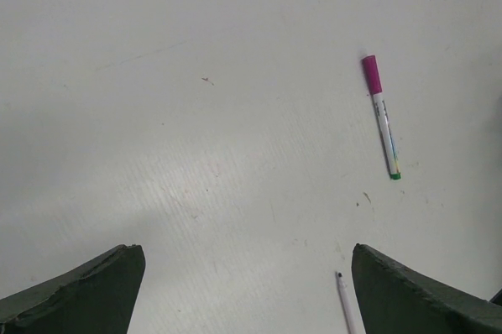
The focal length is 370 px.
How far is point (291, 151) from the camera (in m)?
0.358
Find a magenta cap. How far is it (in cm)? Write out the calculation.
Location: (370, 60)
Edge pixels: (368, 57), (375, 93)
Span in pixels = √((375 − 368)² + (93 − 57)²) = 37 px
Physical span ≈ 4.0 cm
Distance from the camera = focal length × physical span ÷ span in pixels = 370 × 4.0 ÷ 37 = 40.0 cm
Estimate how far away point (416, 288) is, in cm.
9.4
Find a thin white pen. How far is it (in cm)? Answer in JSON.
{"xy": [341, 281], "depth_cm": 38.6}
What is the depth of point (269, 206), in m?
0.349
